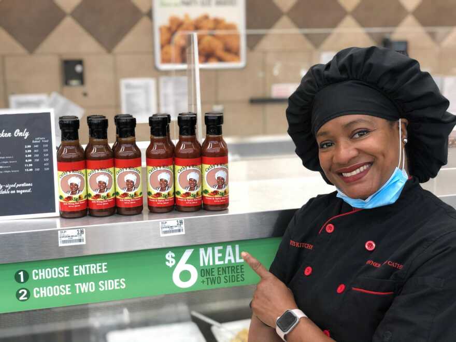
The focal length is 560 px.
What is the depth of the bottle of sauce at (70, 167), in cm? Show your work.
Endpoints: (68, 116), (73, 218)
Physical span ≈ 27.9 cm
Span in pixels = √((73 − 68)² + (218 − 116)²) = 102 px
Depth = focal length × physical span ÷ span in pixels = 560 × 27.9 ÷ 102 = 153.2 cm
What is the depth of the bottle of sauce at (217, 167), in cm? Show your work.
Endpoints: (214, 112), (216, 210)
Physical span ≈ 27.8 cm
Span in pixels = √((216 − 214)² + (210 − 112)²) = 98 px
Depth = focal length × physical span ÷ span in pixels = 560 × 27.8 ÷ 98 = 158.9 cm
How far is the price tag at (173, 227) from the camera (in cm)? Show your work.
Endpoints: (159, 229), (184, 226)
Physical span ≈ 7.0 cm
Span in pixels = √((184 − 159)² + (229 − 226)²) = 25 px
Depth = focal length × physical span ÷ span in pixels = 560 × 7.0 ÷ 25 = 156.8 cm
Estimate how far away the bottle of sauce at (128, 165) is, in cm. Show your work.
Endpoints: (125, 115), (130, 215)
Physical span ≈ 27.4 cm
Span in pixels = √((130 − 125)² + (215 − 115)²) = 100 px
Depth = focal length × physical span ÷ span in pixels = 560 × 27.4 ÷ 100 = 153.4 cm
